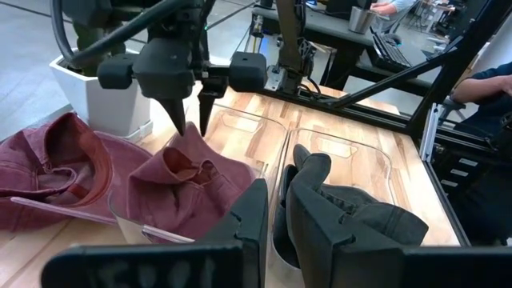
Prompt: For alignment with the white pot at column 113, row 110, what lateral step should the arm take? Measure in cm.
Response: Left: 25.1 cm

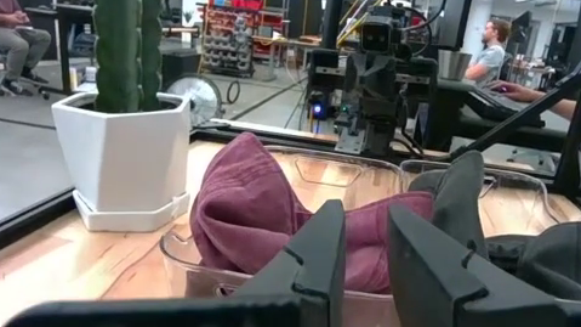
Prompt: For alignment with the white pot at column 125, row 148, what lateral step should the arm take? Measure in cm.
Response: Left: 24.0 cm

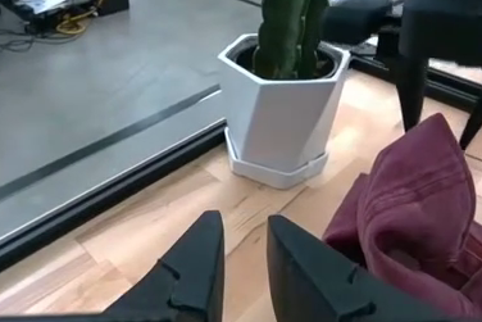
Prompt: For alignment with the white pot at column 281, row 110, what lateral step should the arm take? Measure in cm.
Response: Right: 6.0 cm

